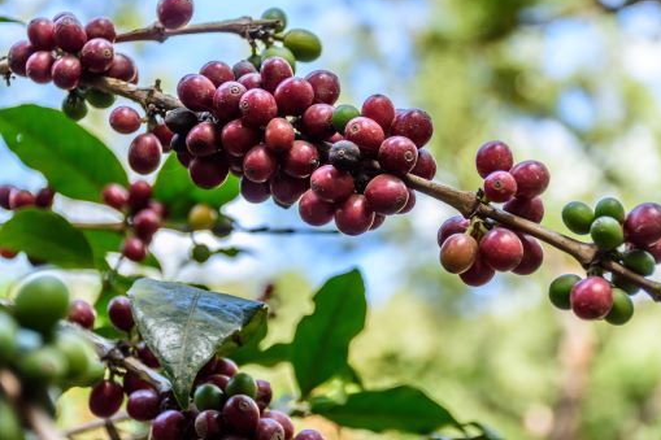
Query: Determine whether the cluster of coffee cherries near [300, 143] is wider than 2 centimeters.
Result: yes
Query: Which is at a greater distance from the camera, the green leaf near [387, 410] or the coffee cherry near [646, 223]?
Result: the green leaf
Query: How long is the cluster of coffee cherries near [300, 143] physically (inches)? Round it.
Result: 3 inches
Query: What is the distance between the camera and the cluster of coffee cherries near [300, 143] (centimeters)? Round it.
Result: 39 centimeters
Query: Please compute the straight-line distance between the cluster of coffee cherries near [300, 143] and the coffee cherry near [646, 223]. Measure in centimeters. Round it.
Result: 11 centimeters
